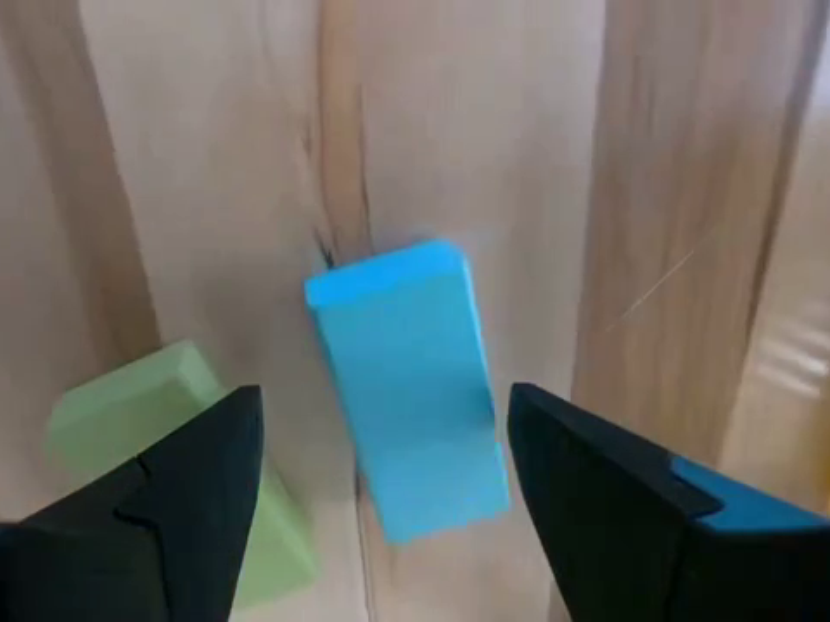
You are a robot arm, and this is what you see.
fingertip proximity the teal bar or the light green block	the teal bar
